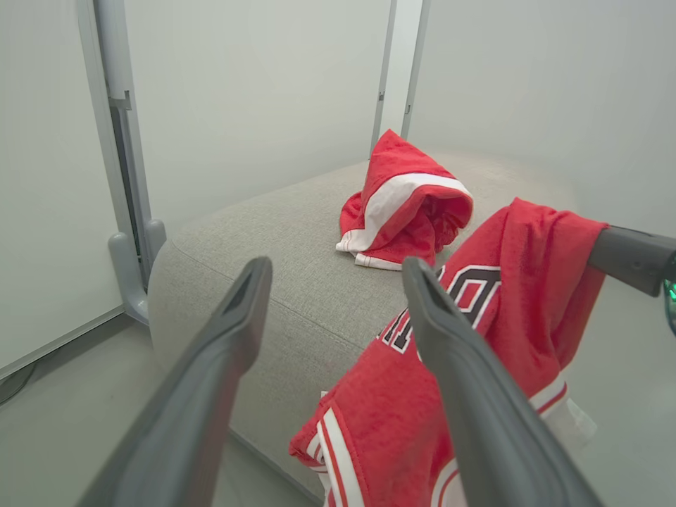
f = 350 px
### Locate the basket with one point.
Not in view

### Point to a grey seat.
(292,240)

